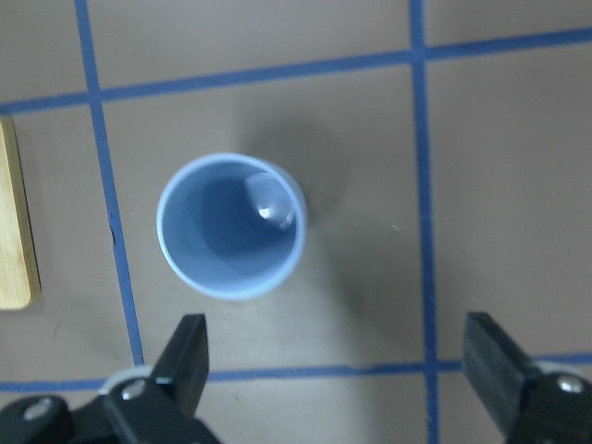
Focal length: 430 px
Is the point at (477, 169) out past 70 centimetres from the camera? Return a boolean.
False

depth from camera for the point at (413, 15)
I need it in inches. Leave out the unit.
11.6

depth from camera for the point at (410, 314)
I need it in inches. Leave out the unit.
13.1

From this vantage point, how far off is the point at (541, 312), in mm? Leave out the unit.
322

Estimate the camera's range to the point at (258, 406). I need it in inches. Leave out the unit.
14.1

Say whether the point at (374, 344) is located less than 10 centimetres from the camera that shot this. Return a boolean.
False

